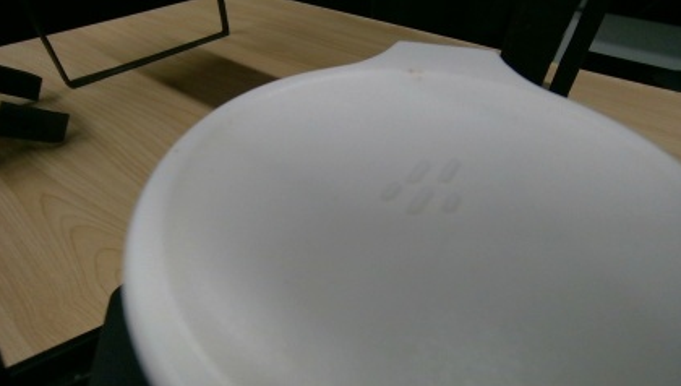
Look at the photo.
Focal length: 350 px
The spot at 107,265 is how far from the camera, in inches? 7.1
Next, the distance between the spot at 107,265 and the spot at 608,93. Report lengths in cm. 40.8
